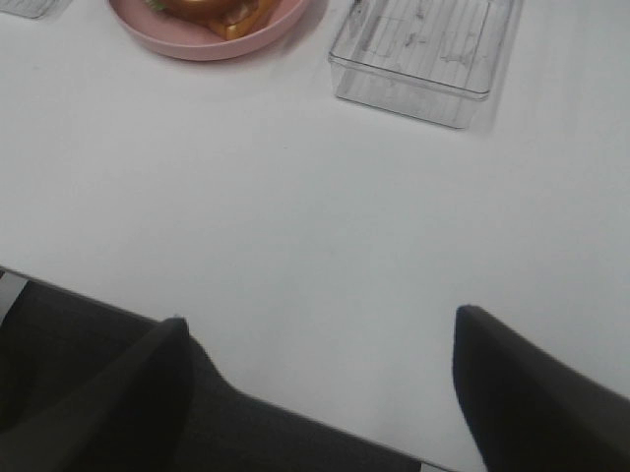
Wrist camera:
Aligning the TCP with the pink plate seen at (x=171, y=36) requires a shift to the left.
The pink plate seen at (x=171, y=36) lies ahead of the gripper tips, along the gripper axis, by 0.391 m.
